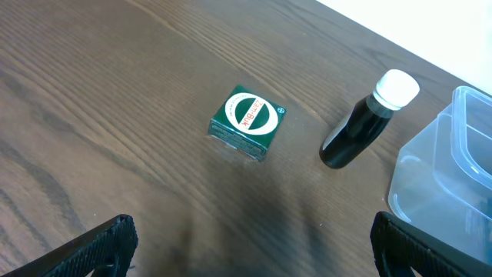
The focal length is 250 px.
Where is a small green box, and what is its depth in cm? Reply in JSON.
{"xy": [247, 119], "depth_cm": 25.1}
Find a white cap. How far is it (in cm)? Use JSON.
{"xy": [397, 87], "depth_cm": 20.2}
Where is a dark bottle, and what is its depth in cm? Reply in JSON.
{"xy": [363, 124], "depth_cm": 22.9}
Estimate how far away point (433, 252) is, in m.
0.064
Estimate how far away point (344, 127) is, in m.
0.247
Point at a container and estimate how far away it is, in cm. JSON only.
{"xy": [440, 197], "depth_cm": 22.4}
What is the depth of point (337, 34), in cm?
47.9
